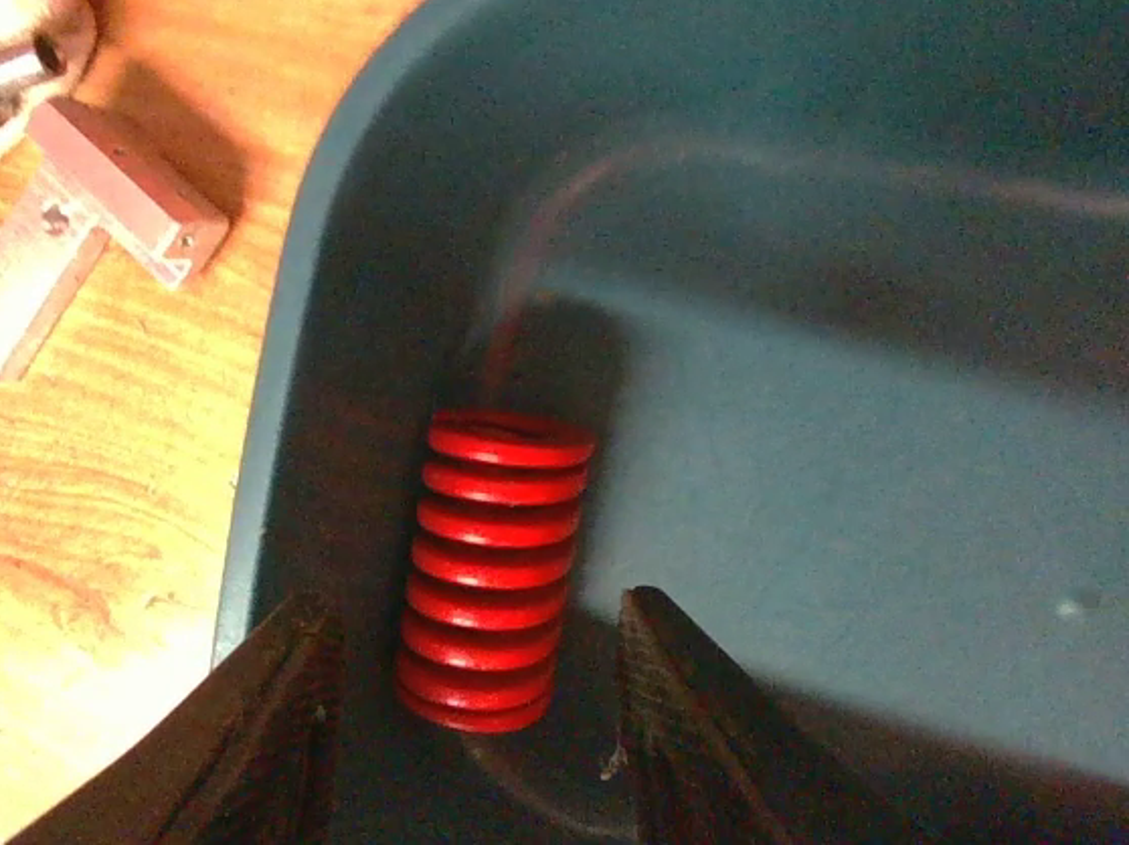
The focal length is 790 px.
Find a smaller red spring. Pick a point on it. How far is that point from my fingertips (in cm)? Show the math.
Where the fingertips would meet: at (482, 626), depth ≈ 9.6 cm
Smaller red spring: at (492, 552), depth ≈ 13.3 cm
Forward = object depth - fingertip depth = 13.3 - 9.6 = 3.7 cm
Right of the fingertips ≈ 0.2 cm
Down from the fingertips ≈ 0.0 cm
Total distance = √(forward² + right² + down²) = √(3.7² + 0.2² + 0.0²) = 3.7 cm
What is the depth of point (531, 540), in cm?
13.1
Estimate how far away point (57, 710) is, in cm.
20.0
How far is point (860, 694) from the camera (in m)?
0.141
